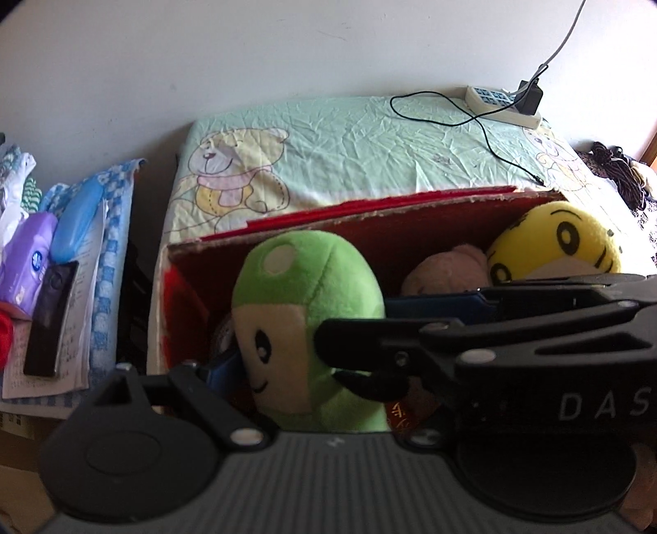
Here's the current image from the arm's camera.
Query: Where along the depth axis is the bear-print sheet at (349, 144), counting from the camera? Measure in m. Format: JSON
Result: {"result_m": 0.416}
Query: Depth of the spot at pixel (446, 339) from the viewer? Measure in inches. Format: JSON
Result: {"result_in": 2.8}
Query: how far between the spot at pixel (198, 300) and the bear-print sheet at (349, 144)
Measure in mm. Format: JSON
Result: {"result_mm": 327}
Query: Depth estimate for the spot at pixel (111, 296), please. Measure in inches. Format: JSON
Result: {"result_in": 11.5}
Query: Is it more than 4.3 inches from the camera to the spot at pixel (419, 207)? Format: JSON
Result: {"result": true}
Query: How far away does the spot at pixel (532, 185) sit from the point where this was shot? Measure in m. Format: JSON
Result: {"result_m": 0.397}
